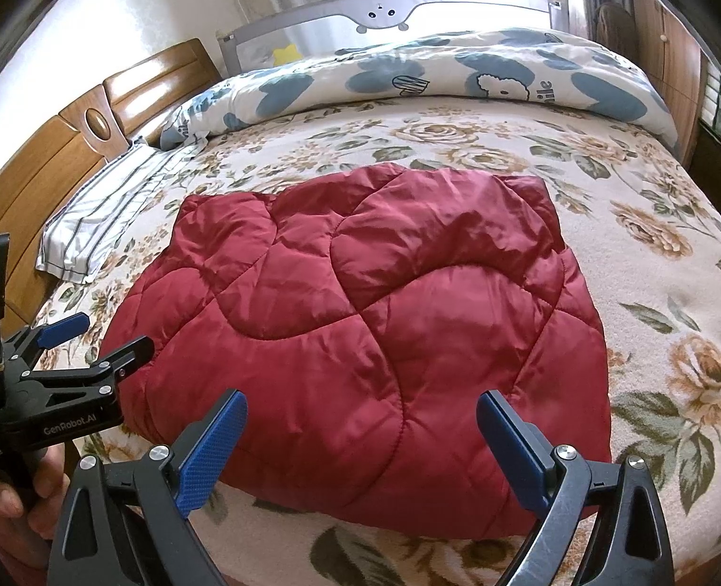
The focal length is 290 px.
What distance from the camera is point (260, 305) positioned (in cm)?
19.9

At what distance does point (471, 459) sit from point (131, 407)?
10.82 inches

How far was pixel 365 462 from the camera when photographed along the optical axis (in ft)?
0.439

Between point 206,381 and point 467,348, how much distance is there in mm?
167

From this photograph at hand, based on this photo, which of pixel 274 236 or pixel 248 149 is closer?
pixel 274 236

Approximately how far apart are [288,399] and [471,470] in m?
0.109

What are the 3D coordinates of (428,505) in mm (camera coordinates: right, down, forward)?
(37, 114, 124)

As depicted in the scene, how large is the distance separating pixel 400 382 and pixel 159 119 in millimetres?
1604

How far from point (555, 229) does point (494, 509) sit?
0.766ft

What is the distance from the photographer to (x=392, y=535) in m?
0.161

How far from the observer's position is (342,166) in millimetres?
516

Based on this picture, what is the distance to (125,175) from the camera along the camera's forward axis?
78.2 cm

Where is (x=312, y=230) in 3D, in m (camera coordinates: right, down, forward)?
(-0.040, -0.053, 0.240)

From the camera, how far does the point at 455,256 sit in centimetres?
19.7

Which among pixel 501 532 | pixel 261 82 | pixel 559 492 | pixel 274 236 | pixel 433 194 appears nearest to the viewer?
pixel 559 492

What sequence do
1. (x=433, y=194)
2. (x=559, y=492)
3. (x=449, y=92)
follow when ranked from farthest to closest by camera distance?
(x=449, y=92) > (x=433, y=194) > (x=559, y=492)

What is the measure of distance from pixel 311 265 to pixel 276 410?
106mm

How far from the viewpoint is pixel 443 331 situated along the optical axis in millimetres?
165

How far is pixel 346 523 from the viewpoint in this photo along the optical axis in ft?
0.565

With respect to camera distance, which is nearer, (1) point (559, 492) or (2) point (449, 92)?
(1) point (559, 492)

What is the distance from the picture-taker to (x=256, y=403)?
0.155m

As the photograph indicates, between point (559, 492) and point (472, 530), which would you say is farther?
point (472, 530)

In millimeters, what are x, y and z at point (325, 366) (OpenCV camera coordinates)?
(-20, 42, 163)
